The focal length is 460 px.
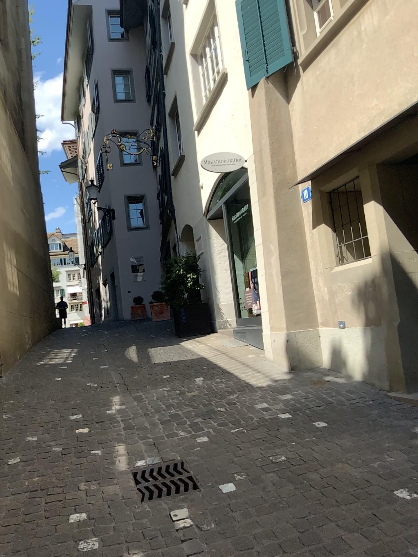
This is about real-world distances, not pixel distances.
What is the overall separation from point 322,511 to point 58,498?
1559 mm

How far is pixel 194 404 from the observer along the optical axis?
4453mm

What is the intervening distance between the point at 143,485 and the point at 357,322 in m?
2.77

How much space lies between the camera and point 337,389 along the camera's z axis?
450 cm

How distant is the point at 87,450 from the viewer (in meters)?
3.54

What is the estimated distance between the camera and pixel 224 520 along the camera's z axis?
2.48 metres

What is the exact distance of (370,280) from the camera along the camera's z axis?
4.48m

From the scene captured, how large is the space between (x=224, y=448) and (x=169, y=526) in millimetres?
985

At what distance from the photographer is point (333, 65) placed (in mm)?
4898

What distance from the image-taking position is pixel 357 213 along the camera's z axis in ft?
15.7

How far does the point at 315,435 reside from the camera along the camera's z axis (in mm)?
3439

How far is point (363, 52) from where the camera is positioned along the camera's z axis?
14.3 feet

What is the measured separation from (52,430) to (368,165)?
3.79m

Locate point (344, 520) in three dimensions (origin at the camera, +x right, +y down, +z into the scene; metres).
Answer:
(0.68, 1.23, 2.34)

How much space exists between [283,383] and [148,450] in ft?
6.41

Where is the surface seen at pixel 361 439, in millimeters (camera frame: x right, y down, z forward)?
(1070, 1148, 3275)

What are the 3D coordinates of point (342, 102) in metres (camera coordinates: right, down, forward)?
(1.34, -1.77, 4.70)
